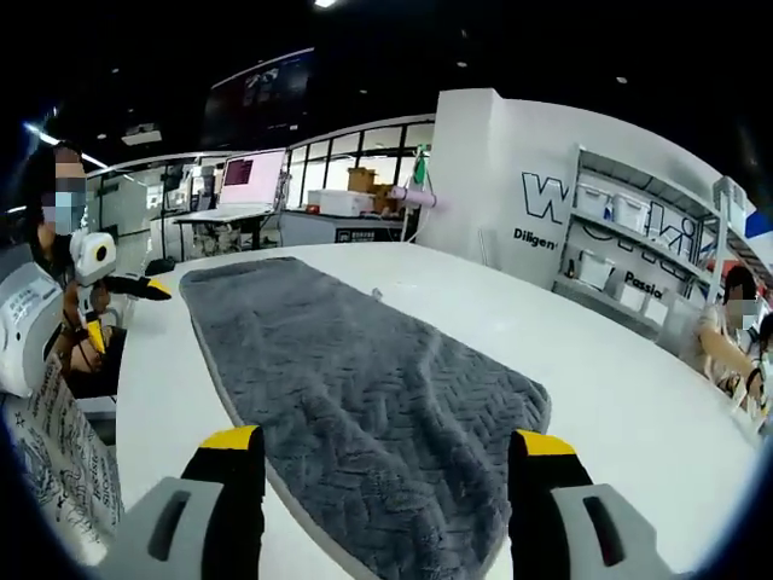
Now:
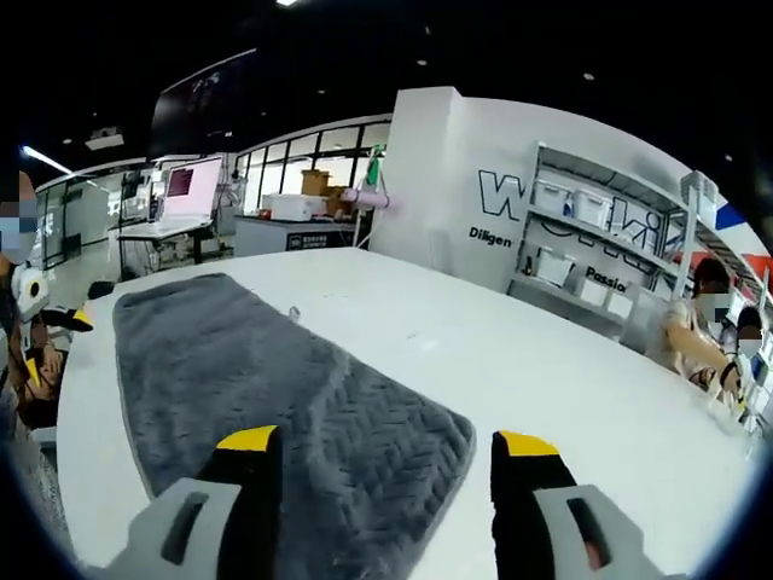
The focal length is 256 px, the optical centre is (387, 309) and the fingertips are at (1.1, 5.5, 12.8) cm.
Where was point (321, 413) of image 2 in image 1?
[428, 373]
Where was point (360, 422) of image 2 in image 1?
[461, 381]
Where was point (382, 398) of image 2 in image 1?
[473, 364]
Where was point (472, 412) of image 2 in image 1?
[543, 382]
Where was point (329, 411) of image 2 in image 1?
[433, 372]
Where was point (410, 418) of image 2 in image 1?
[499, 380]
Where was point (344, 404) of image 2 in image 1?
[444, 367]
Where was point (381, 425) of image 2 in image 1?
[477, 385]
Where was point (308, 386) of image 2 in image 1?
[409, 351]
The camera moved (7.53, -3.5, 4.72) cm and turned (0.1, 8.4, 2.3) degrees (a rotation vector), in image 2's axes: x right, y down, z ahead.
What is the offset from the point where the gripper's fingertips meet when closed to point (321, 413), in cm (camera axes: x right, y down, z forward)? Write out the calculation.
Match in image 1: (428, 373)
Lens distortion: too large to triangulate
Estimated depth ≈ 24.2 cm
Right of the camera ≈ -6.7 cm
Down from the camera ≈ 10.7 cm
From the fingertips = (right, down, depth) - fingertips = (-6.7, 10.7, 24.2) - (1.1, 5.5, 12.8) = (-7.8, 5.2, 11.4) cm
Between the fingers? no
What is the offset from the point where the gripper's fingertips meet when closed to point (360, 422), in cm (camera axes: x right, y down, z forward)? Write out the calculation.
Match in image 1: (461, 381)
Lens distortion: too large to triangulate
Estimated depth ≈ 24.2 cm
Right of the camera ≈ -2.7 cm
Down from the camera ≈ 11.5 cm
From the fingertips = (right, down, depth) - fingertips = (-2.7, 11.5, 24.2) - (1.1, 5.5, 12.8) = (-3.8, 6.0, 11.4) cm
Between the fingers? no
